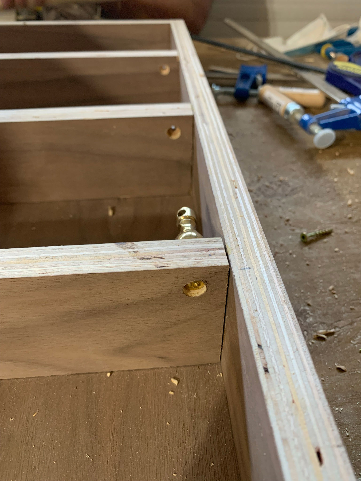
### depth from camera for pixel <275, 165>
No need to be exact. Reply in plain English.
From the lens, pixel <275, 165> is about 410mm away.

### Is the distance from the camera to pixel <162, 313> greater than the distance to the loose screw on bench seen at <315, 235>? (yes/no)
no

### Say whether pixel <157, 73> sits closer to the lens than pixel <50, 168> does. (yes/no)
no

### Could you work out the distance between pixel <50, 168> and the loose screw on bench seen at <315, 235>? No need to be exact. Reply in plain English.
The 3D distance between pixel <50, 168> and the loose screw on bench seen at <315, 235> comes to 194mm.

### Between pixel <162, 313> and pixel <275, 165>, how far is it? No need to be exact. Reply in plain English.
The actual distance between pixel <275, 165> and pixel <162, 313> is close to 200mm.

